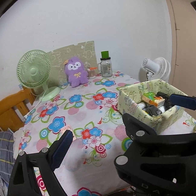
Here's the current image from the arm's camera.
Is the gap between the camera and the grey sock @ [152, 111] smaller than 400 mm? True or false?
true
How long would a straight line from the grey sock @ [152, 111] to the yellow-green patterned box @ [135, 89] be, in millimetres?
93 mm
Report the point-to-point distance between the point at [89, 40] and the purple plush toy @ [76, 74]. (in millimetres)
294 mm
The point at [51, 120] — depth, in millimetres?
361 mm
